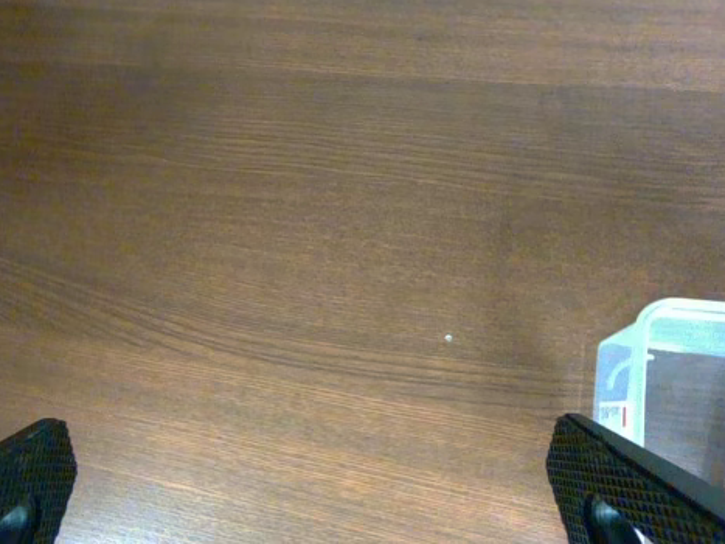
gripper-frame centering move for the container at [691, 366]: right by 27 cm / down by 15 cm
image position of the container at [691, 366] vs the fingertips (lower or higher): higher
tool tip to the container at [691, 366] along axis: 22 cm
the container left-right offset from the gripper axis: right by 27 cm
